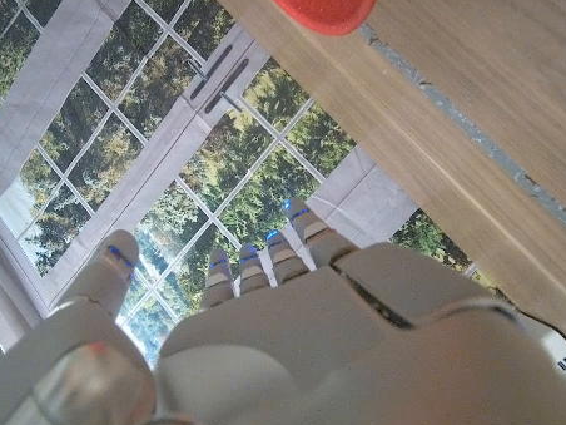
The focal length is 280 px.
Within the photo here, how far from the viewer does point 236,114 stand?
0.554 m

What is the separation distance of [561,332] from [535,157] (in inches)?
14.05

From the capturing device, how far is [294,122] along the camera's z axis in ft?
1.792

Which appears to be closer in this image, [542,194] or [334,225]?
[542,194]

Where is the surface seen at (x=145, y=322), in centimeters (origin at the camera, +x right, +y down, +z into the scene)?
(-29.2, 21.5, 55.4)

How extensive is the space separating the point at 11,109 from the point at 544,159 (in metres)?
0.959

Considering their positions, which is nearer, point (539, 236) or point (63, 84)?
point (539, 236)

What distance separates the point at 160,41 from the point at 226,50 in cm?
14.9

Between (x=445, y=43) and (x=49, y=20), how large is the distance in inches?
32.58

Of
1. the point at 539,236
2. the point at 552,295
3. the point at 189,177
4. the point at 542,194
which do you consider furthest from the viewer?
the point at 189,177

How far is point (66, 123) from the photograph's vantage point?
59.6cm

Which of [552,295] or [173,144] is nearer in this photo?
[552,295]

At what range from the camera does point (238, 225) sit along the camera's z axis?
21.52 inches

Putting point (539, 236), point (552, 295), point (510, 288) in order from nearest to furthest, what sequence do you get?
point (539, 236), point (552, 295), point (510, 288)

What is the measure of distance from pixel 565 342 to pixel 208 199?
589 millimetres

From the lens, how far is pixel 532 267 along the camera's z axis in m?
0.372

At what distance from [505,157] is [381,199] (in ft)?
0.877

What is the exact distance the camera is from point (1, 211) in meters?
0.608

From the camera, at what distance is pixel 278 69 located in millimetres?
550

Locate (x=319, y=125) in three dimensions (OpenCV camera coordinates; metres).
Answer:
(0.064, -0.148, 0.543)

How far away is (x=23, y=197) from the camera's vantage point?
1.980 ft

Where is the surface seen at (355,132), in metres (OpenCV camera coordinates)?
(0.117, -0.124, 0.500)

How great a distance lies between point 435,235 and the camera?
1.726 ft
